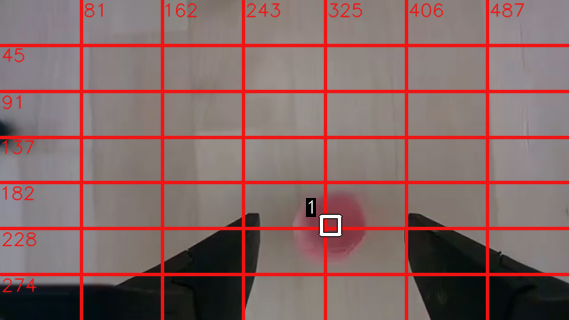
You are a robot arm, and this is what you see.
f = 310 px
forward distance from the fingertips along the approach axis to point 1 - 2.9 centimeters
